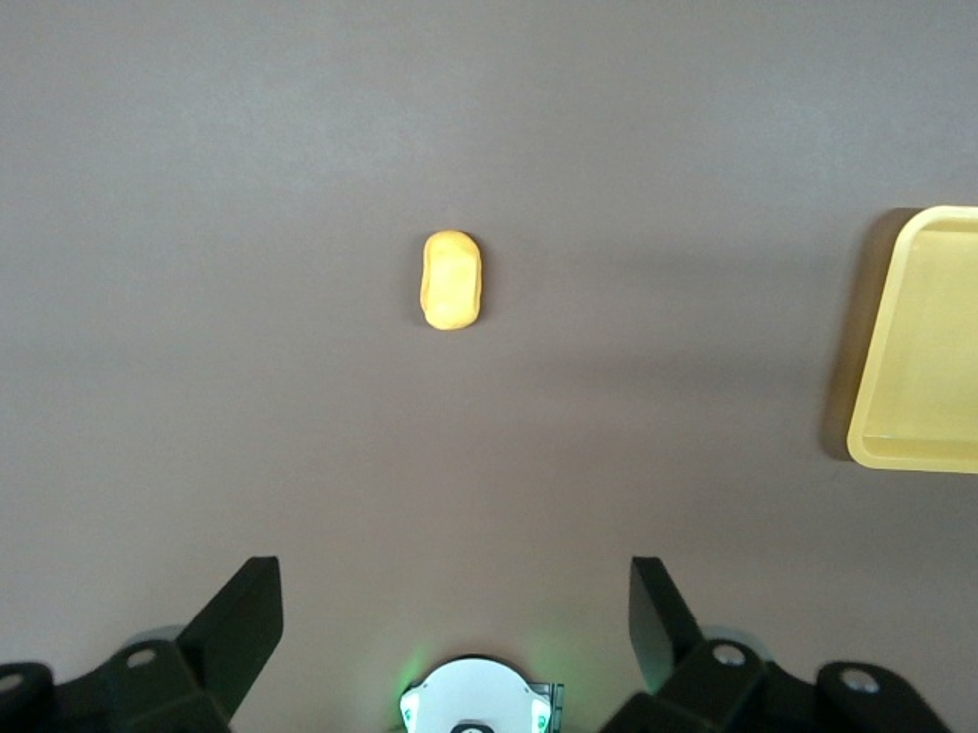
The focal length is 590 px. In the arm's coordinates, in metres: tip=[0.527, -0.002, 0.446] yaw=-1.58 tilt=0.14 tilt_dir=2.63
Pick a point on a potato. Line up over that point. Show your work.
Potato: pixel (454, 281)
Spot straight below the gripper: (513, 340)
Error right in the image ≈ -0.052 m
Error up in the image ≈ 0.064 m
Image right, in the arm's axes = (cos(yaw), sin(yaw)) = (cos(-1.58), sin(-1.58)) = (-0.009, -1.000)
Image up, in the arm's axes = (-sin(yaw), cos(yaw)) = (1.000, -0.009)
Move = error right × image right + error up × image up = -0.052 × (-0.009, -1.000) + 0.064 × (1.000, -0.009) = (0.064, 0.051) m
Target = tip + move = (0.527, -0.002) + (0.064, 0.051) = (0.591, 0.049) m
Length of the move = √(0.064² + 0.051²) = 0.082 m
Lined up already (within 0.02 m)? 0.082 ≥ 0.02, so no
